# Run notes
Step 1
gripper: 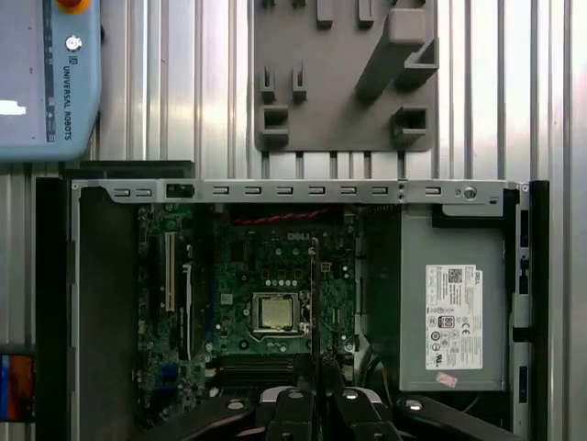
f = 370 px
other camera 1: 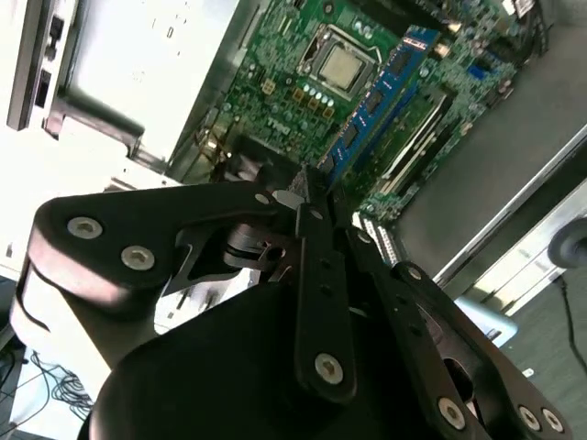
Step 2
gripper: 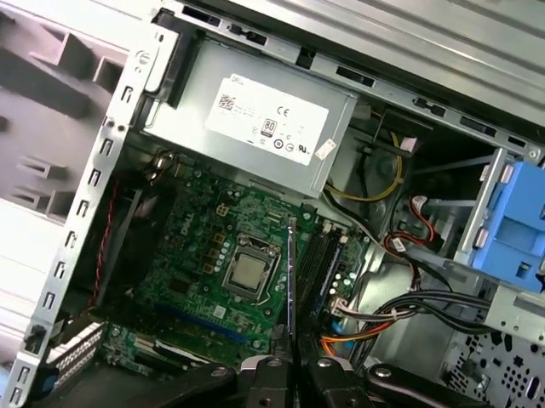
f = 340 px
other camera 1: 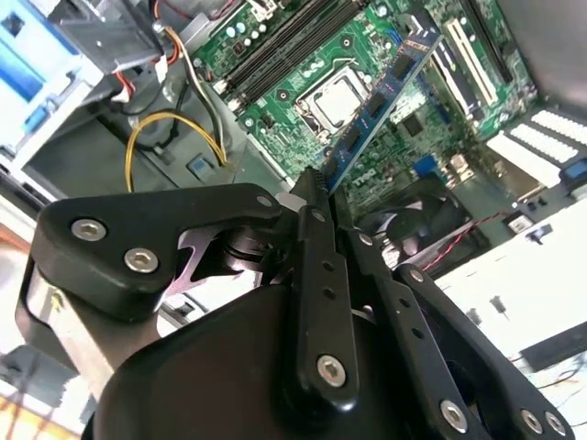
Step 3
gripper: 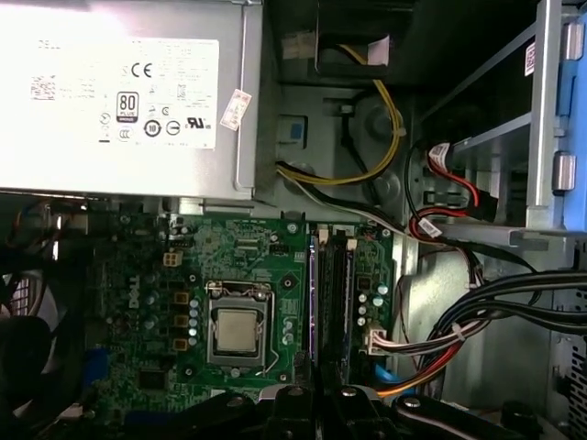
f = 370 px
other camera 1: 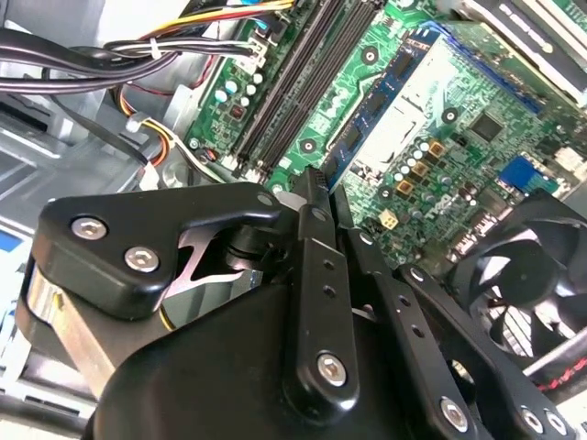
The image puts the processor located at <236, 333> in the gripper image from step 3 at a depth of 11.0 inches.
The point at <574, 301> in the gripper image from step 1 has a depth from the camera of 16.7 inches.
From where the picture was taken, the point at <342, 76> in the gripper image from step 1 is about 16.4 inches away.
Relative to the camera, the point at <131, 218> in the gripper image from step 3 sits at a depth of 11.2 inches.
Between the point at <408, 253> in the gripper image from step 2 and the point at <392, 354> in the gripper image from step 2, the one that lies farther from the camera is the point at <392, 354> in the gripper image from step 2.
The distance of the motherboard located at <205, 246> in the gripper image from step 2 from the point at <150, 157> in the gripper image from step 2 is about 4.6 inches.
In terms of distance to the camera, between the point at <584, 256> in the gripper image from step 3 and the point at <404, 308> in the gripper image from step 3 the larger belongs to the point at <404, 308> in the gripper image from step 3.
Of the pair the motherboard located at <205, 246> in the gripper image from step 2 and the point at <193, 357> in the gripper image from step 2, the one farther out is the motherboard located at <205, 246> in the gripper image from step 2.
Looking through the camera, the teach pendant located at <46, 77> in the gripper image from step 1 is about 15.3 inches away.
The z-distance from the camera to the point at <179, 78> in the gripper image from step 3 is 5.5 inches.
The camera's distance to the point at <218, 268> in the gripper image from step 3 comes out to 11.2 inches.
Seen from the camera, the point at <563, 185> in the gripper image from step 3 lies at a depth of 5.2 inches.
